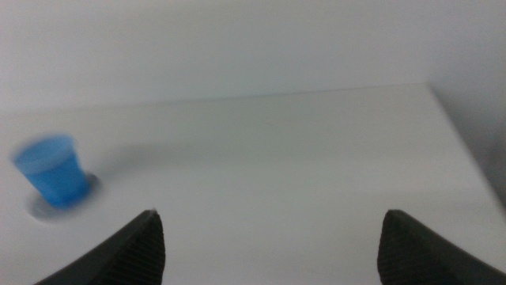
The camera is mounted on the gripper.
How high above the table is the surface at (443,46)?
0.066 metres
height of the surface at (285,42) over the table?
0.096 metres
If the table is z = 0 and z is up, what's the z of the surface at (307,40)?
0.096 metres
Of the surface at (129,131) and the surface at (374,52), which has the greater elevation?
The surface at (374,52)
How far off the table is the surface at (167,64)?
0.077 metres
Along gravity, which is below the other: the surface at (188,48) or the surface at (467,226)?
The surface at (467,226)
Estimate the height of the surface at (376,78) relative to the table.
0.020 metres
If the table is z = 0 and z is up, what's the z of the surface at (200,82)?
0.039 metres
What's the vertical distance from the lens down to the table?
0.295 metres
